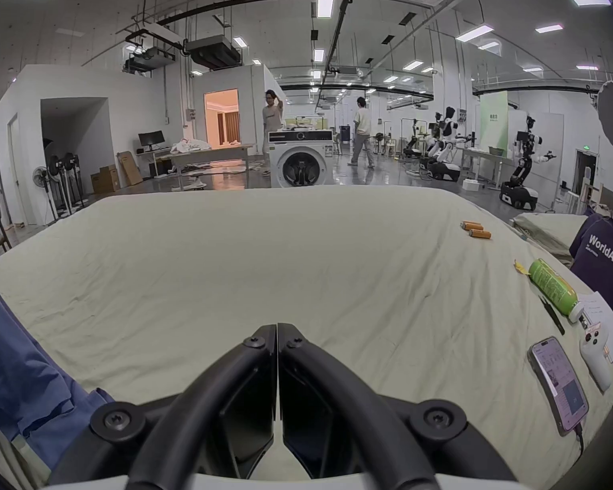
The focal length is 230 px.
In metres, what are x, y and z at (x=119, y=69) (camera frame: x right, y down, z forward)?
(-4.889, -4.662, 3.321)

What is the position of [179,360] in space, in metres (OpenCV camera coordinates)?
(-0.161, 0.156, 0.243)

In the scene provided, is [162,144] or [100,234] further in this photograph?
[162,144]

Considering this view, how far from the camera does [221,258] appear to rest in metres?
0.469

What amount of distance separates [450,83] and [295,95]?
16.983ft

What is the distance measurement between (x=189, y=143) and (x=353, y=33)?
27.770ft

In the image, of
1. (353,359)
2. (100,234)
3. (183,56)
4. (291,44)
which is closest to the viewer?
(353,359)

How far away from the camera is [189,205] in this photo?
0.826 metres

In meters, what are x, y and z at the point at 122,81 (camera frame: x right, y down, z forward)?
(-4.500, -4.027, 3.321)

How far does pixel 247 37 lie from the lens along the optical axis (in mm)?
5816

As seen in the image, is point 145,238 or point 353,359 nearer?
point 353,359

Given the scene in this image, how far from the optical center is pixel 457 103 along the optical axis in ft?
15.967

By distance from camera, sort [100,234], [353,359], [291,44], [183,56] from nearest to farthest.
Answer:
[353,359], [100,234], [183,56], [291,44]

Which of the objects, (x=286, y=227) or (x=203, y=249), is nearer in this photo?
(x=203, y=249)

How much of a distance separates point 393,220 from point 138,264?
698mm

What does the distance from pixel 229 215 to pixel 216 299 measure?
413mm

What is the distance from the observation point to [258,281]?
40.3 cm

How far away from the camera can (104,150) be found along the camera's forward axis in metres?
3.646

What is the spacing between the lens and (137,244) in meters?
0.514

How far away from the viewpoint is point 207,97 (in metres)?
5.657

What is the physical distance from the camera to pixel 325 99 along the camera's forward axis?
6.781m

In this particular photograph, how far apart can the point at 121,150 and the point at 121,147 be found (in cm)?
9.3

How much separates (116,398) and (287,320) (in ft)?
0.864
